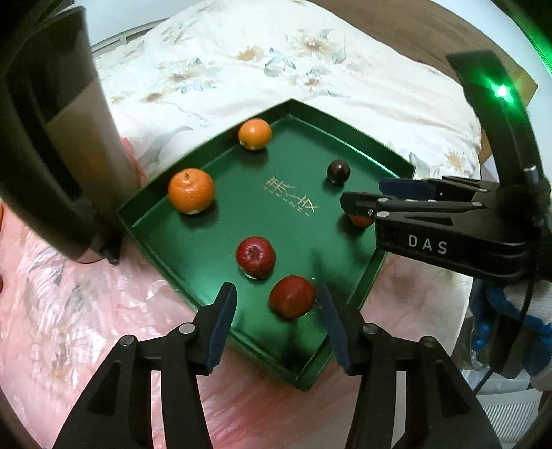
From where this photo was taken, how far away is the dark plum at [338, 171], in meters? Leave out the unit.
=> 0.227
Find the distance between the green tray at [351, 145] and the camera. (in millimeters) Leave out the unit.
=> 288
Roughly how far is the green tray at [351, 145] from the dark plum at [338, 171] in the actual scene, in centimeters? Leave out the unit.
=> 9.8
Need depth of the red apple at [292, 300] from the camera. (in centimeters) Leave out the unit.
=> 14.4
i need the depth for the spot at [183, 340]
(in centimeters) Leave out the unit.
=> 6.9
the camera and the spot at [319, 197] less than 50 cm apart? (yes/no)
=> Yes
